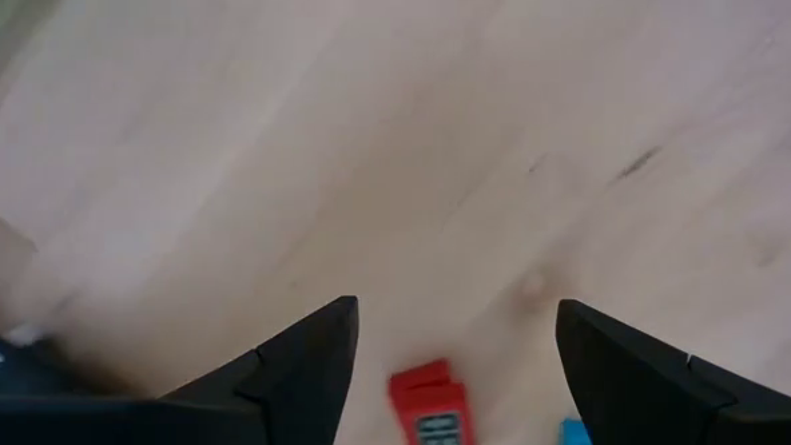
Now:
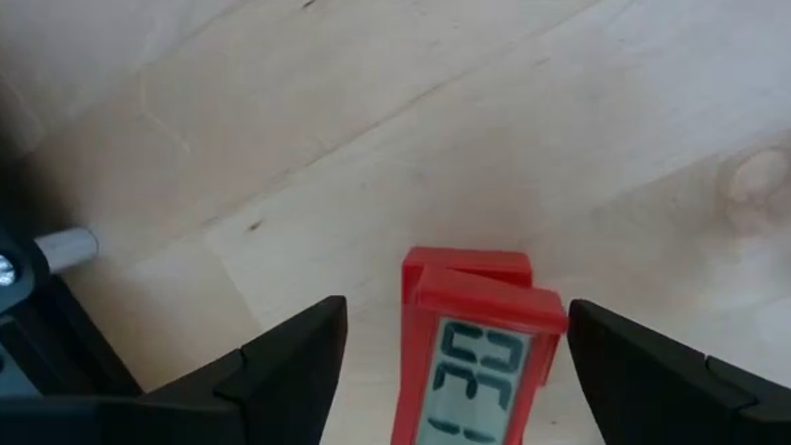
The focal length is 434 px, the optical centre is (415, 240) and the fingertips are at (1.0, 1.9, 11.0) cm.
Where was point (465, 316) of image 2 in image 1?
[424, 411]
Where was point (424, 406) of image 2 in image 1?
out of view
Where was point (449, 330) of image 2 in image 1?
[419, 422]
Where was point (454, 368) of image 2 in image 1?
[428, 437]
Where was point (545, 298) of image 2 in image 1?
[458, 388]
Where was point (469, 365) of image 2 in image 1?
[434, 433]
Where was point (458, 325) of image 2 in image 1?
[423, 418]
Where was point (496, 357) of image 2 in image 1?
[445, 424]
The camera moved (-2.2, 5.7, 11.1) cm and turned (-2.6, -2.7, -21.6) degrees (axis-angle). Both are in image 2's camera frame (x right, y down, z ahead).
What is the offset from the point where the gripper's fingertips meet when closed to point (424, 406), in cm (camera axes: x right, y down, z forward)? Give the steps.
In image 1: out of view, so can't triangulate
Depth ~ 10.4 cm
Right of the camera = (x - centre x) * depth / focal length = (424 - 415) * 10.4 / 434 = 0.2 cm
Down from the camera = (y - centre y) * depth / focal length = (406 - 240) * 10.4 / 434 = 4.0 cm
Offset = (right, down, depth) - fingertips = (0.2, 4.0, 10.4) - (1.0, 1.9, 11.0) = (-0.8, 2.1, -0.6) cm
Between the fingers? maybe
